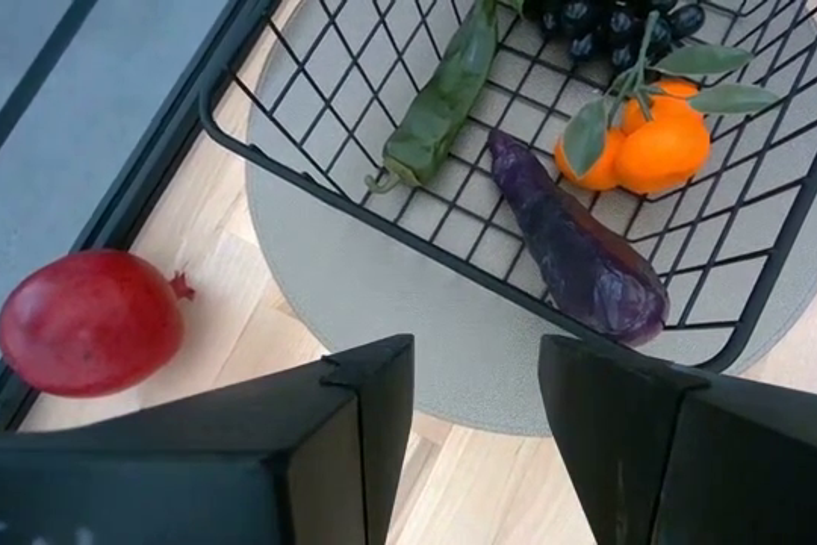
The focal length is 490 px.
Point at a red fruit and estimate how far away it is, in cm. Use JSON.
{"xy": [90, 321], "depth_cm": 23.8}
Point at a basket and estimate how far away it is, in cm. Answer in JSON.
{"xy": [326, 191], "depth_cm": 18.8}
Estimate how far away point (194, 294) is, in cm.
31.7
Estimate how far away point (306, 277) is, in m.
0.314
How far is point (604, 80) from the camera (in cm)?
32.5
